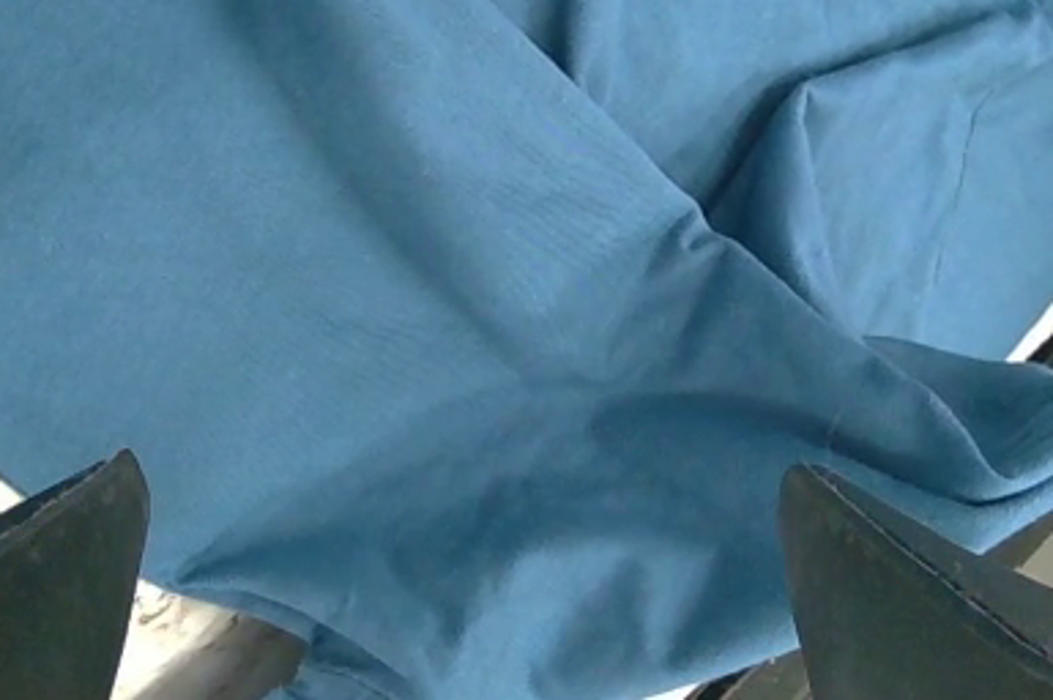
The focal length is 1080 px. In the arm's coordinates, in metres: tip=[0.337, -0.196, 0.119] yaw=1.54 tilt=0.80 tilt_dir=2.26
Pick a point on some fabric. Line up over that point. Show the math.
Fabric: at (490, 121)
Spot straight below the gripper: (184, 306)
Gap right in the picture ≈ 0.062 m
Gap up in the picture ≈ 0.034 m
Picture right, in the arm's axes = (cos(yaw), sin(yaw)) = (cos(1.54), sin(1.54)) = (0.031, 1.000)
Picture up, in the arm's axes = (-sin(yaw), cos(yaw)) = (-1.000, 0.031)
Move = gap right × picture right + gap up × picture up = 0.062 × (0.031, 1.000) + 0.034 × (-1.000, 0.031) = (-0.032, 0.063) m
Target = tip + move = (0.337, -0.196) + (-0.032, 0.063) = (0.305, -0.133) m
Length of the move = √((-0.032)² + 0.063²) = 0.071 m
Already lined up (within 0.02 m)? 0.071 ≥ 0.02, so no
